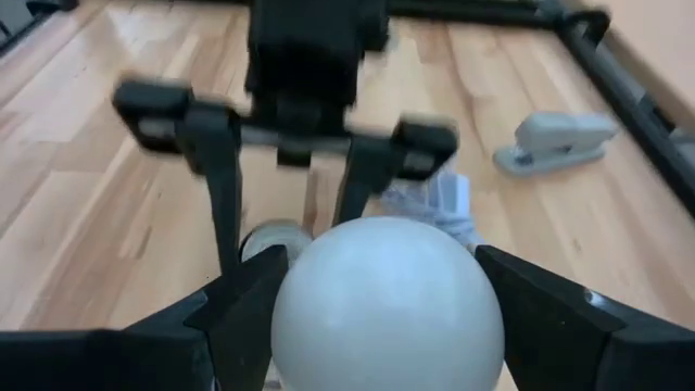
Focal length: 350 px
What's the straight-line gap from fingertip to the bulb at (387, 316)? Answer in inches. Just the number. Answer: 1.4
